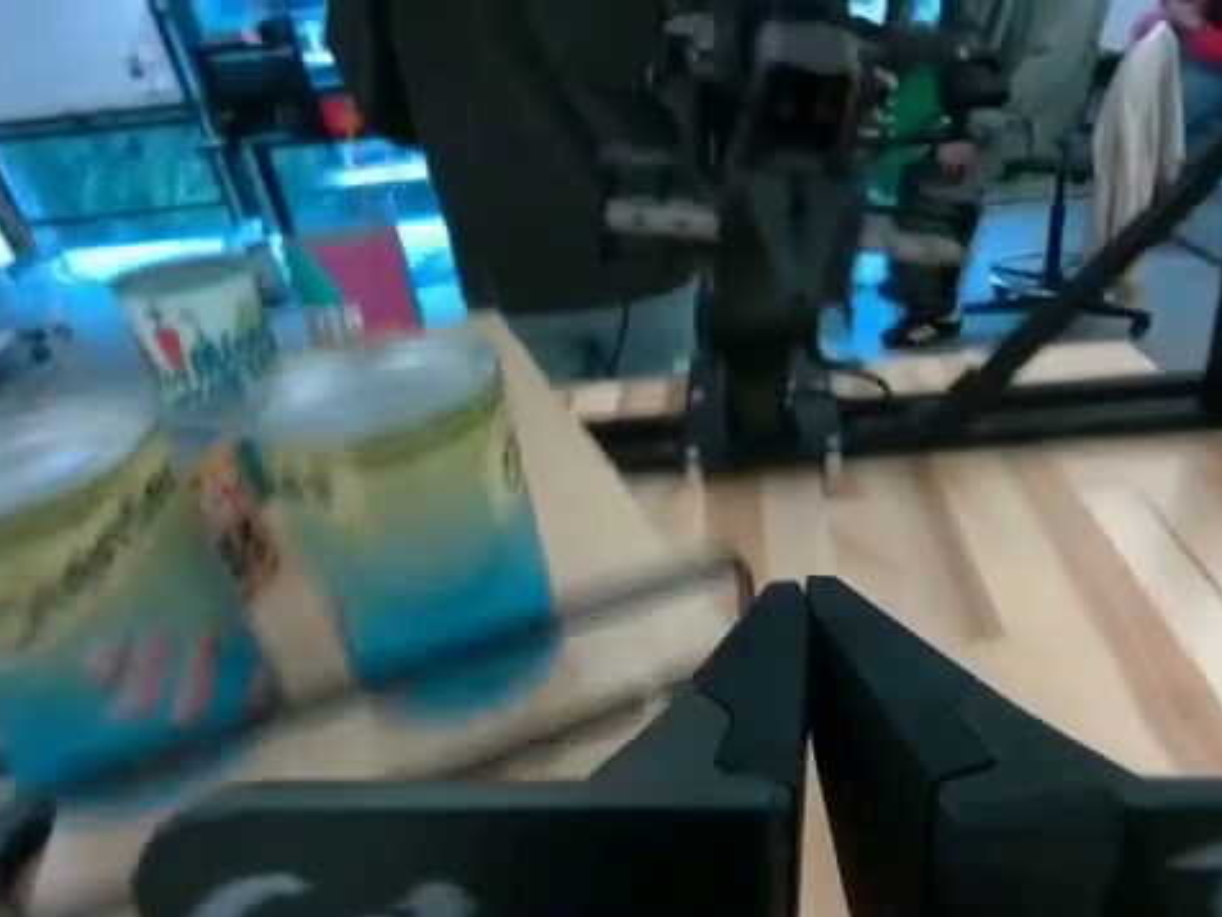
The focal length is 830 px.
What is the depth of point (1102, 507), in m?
0.560
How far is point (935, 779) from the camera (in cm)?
5.9
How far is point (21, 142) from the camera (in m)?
3.847
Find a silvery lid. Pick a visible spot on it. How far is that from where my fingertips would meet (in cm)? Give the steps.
Where the fingertips would meet: at (799, 616), depth ≈ 11.0 cm
Silvery lid: at (345, 396), depth ≈ 21.1 cm
Forward = object depth − fingertip depth = 21.1 − 11.0 = 10.1 cm
Right of the fingertips ≈ -10.6 cm
Down from the fingertips ≈ -3.8 cm
Total distance = √(forward² + right² + down²) = √(10.1² + (-10.6)² + (-3.8)²) = 15.1 cm
